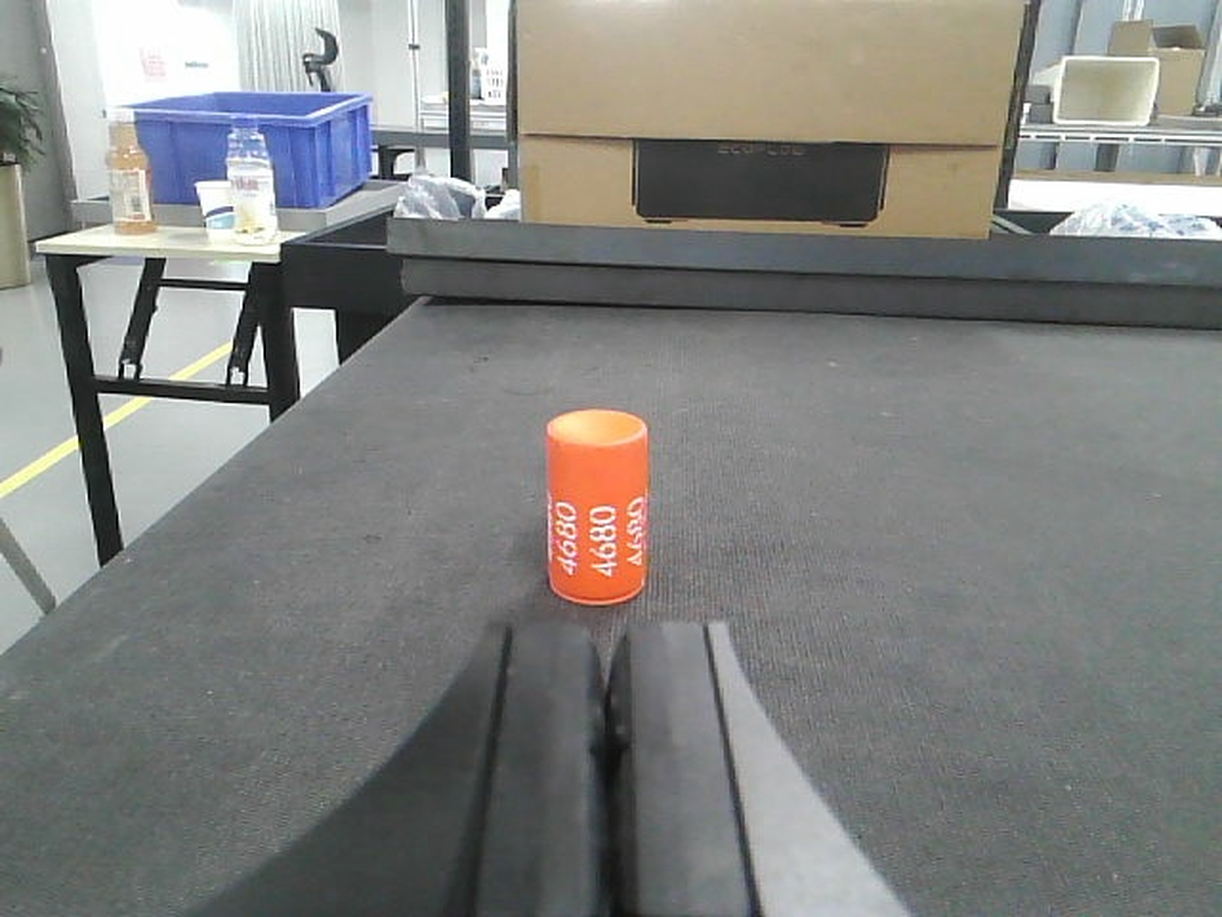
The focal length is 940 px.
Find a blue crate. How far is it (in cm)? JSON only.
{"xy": [327, 149], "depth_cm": 160.5}
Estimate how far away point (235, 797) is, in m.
0.317
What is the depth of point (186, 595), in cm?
43.8
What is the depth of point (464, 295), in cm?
95.6
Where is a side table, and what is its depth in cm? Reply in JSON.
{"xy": [163, 247], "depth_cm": 140.7}
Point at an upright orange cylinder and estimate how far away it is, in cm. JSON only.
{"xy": [596, 509], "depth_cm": 40.9}
